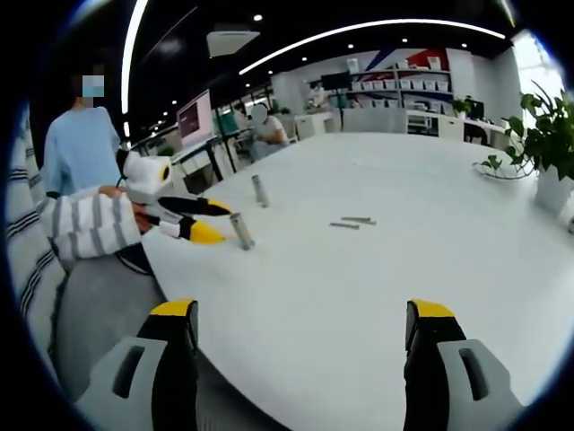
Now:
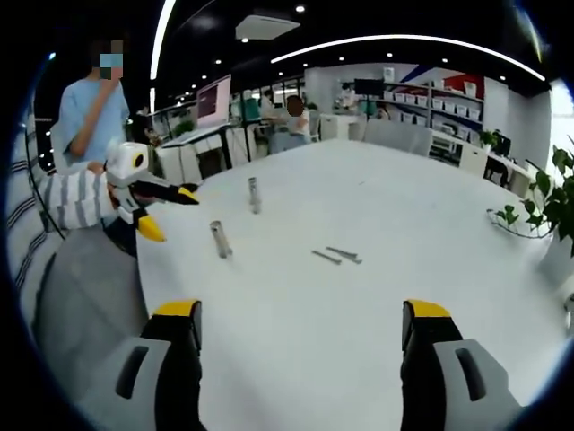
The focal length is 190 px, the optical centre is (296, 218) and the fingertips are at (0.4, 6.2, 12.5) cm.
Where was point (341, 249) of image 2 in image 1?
[355, 216]
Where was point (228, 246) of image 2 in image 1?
[249, 238]
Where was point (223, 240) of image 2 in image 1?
[245, 232]
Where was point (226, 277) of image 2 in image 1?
[255, 263]
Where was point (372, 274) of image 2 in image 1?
[388, 230]
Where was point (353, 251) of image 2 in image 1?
[366, 216]
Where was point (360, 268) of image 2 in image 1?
[376, 229]
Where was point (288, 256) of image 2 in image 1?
[309, 232]
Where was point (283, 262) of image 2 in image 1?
[307, 238]
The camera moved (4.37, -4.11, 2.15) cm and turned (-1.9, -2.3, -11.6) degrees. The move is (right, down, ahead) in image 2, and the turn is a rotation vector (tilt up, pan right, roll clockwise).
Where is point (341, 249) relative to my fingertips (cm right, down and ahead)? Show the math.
In image 1: (355, 216)
Lens distortion: small
Without the rotation = (355, 216) rotated by (1.9, 2.3, 11.6) degrees = (363, 223)
Disparity in y = 223 - 249 = -26 px
Pixels from centre = 223 - 218 = 5 px
Depth = (focal length · move down - pixels from centre · move ahead) / disparity = (190 · (-4.11) - 5 · 2.15) / (-26) = (-780.9 - 10.75) / (-26) = -791.65 / (-26) = 30.4 cm
Right of the camera = (x - centre x) · depth / focal length = (341 - 296) · 30.4 / 190 = 7.2 cm
Down from the camera = (y - centre y) · depth / focal length = (249 - 218) · 30.4 / 190 = 5.0 cm
Offset = (right, down, depth) - fingertips = (7.2, 5.0, 30.4) - (0.4, 6.2, 12.5) = (6.8, -1.2, 17.9) cm
Between the fingers? no
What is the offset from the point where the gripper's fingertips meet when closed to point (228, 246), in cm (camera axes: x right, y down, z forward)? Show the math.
In image 1: (249, 238)
Lens distortion: too large to triangulate
Depth ≈ 30.8 cm
Right of the camera ≈ -11.7 cm
Down from the camera ≈ 4.7 cm
Offset = (right, down, depth) - fingertips = (-11.7, 4.7, 30.8) - (0.4, 6.2, 12.5) = (-12.1, -1.5, 18.3) cm
Between the fingers? no
